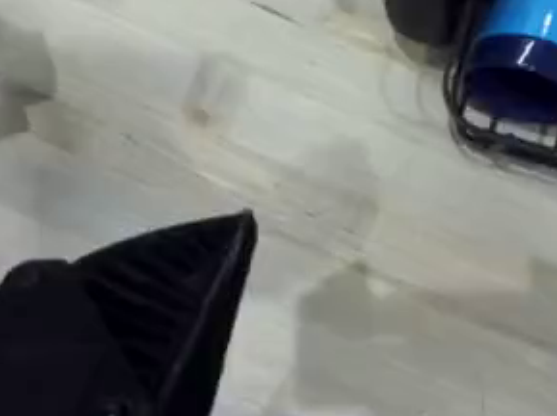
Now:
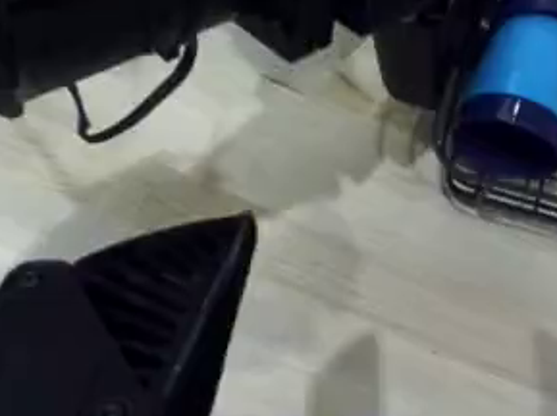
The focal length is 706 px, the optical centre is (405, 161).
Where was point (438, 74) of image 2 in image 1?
[451, 9]
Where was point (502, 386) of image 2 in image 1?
[509, 346]
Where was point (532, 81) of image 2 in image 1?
[556, 20]
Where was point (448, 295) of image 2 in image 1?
[454, 250]
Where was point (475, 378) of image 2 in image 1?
[481, 337]
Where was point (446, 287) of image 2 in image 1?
[453, 242]
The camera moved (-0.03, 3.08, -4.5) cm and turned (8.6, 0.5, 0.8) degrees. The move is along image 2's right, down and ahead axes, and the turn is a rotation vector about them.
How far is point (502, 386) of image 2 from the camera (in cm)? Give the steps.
Match in image 1: (509, 346)
Lens distortion: small
Without the rotation = (509, 346) rotated by (-8.6, -0.5, -0.8) degrees = (512, 463)
Shift in y = 463 - 386 = 77 px
Pixels from centre = 463 - 161 = 302 px
Depth = (focal length * move down - pixels from centre * move ahead) / shift = (706 * 3.08 - 302 * (-4.5)) / 77 = (2174.48 - (-1359)) / 77 = 3533.48 / 77 = 45.9 cm
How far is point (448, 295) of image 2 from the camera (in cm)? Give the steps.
Match in image 1: (454, 250)
Lens distortion: small
Without the rotation = (454, 250) rotated by (-8.6, -0.5, -0.8) degrees = (451, 360)
Shift in y = 360 - 295 = 65 px
Pixels from centre = 360 - 161 = 199 px
Depth = (focal length * move down - pixels from centre * move ahead) / shift = (706 * 3.08 - 199 * (-4.5)) / 65 = (2174.48 - (-895.5)) / 65 = 3069.98 / 65 = 47.2 cm
